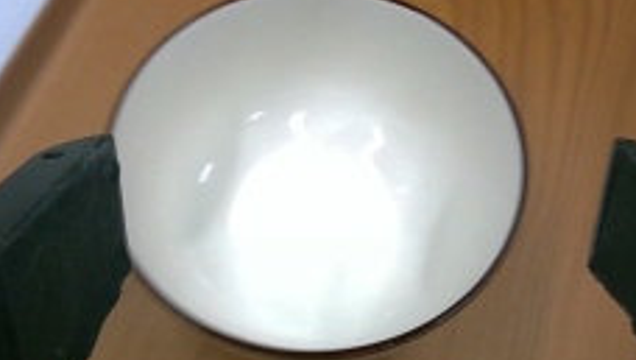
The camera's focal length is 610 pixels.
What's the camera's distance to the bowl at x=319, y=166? 0.205 m
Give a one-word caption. Bowl
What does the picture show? A shiny white bowl with a dark rim sits on a wooden surface between two dark gripper fingers.
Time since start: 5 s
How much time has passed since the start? 5 seconds have passed since the start.
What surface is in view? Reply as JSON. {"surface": "wood"}
